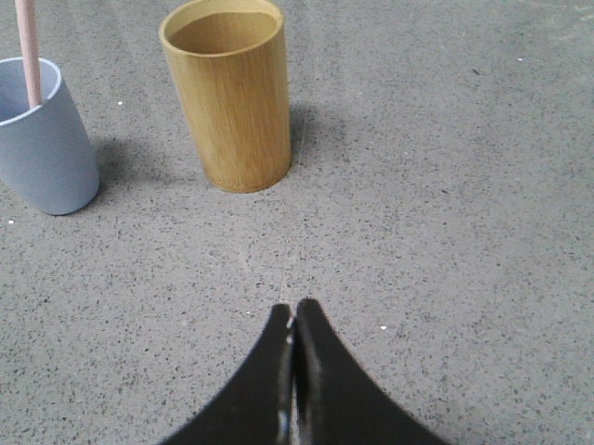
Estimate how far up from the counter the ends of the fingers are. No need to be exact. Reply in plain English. I'd estimate 17 cm.
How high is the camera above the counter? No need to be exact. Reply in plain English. The camera is at 29 cm.
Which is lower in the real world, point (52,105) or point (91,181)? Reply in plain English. It's point (91,181).
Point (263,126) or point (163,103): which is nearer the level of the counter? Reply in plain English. It's point (163,103).
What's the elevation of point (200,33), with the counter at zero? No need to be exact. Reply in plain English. It's 11 cm up.
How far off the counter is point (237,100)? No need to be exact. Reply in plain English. Its height is 9 cm.
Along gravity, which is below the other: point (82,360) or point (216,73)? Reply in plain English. Point (82,360) is lower.
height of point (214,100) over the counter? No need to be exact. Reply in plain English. It's 10 cm up.
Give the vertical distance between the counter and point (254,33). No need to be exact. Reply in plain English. Its height is 11 cm.
